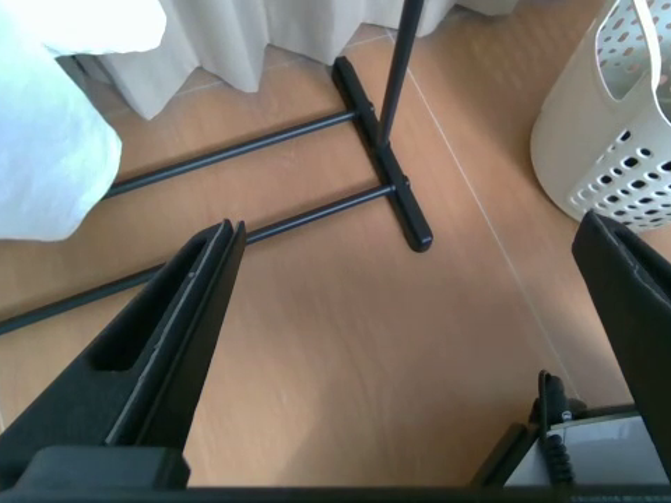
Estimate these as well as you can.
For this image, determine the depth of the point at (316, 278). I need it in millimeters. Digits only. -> 791
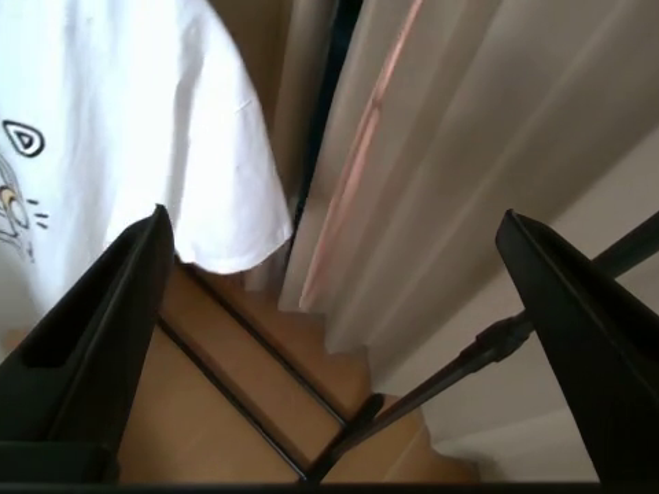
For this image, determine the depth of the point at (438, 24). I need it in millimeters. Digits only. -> 493
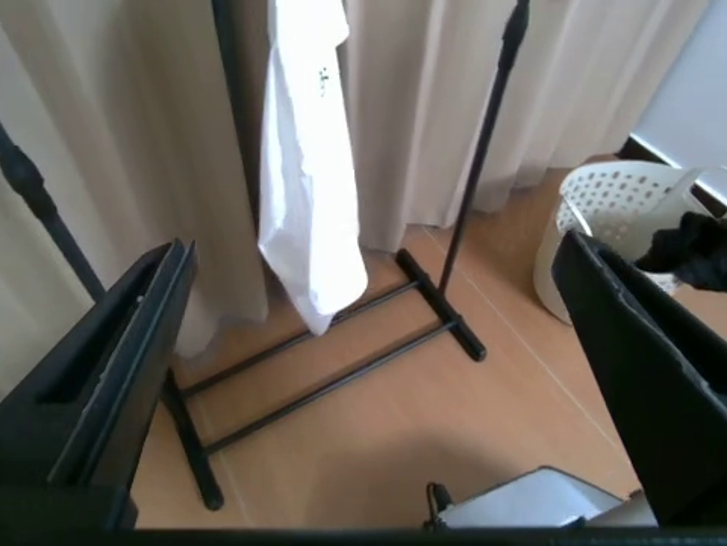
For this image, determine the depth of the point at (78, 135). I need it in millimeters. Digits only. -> 730
